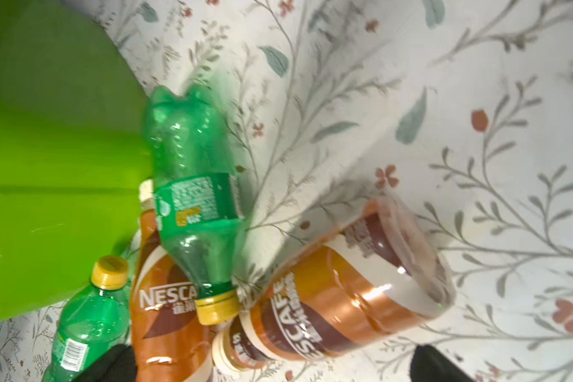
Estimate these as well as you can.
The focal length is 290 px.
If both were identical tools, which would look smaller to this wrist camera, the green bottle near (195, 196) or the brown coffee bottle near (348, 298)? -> The green bottle
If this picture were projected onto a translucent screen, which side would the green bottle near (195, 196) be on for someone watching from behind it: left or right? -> Right
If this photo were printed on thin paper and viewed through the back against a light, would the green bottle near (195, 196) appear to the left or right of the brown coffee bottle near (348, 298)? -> Right
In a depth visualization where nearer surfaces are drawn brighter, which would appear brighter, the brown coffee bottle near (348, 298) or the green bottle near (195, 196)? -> The brown coffee bottle
